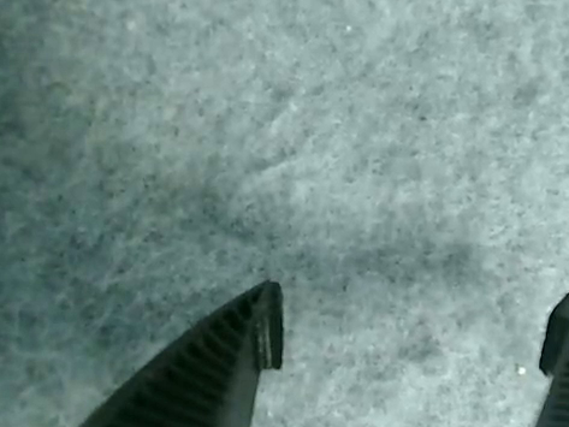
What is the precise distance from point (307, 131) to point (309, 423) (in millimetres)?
74

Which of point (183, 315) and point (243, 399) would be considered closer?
point (243, 399)

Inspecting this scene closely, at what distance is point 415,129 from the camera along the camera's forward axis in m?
0.136

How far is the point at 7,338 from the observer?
14.1 centimetres

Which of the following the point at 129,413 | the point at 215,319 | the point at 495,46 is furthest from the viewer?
the point at 495,46

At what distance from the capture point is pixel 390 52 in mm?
136

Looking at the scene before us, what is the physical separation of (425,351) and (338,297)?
26 mm

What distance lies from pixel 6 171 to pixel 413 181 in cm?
10.0

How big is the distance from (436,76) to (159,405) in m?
0.099

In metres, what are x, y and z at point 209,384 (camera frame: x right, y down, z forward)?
(-0.012, 0.029, 0.095)

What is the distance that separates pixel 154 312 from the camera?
0.140 m

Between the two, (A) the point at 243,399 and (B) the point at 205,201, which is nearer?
(A) the point at 243,399

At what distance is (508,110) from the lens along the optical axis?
0.135 m

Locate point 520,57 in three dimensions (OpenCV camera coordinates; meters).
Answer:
(0.061, -0.041, 0.135)

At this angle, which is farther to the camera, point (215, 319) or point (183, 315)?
point (183, 315)

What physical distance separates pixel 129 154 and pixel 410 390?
9.2 centimetres

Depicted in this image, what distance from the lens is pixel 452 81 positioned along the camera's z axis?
13.5 centimetres

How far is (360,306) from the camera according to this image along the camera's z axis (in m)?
0.138

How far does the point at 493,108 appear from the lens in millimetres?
135

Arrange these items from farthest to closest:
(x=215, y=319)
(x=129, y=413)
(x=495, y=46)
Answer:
(x=495, y=46), (x=215, y=319), (x=129, y=413)

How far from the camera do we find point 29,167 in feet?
0.456

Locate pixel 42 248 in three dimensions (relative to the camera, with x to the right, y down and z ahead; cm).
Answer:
(-5.9, 0.8, 14.0)

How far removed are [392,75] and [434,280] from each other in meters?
0.054
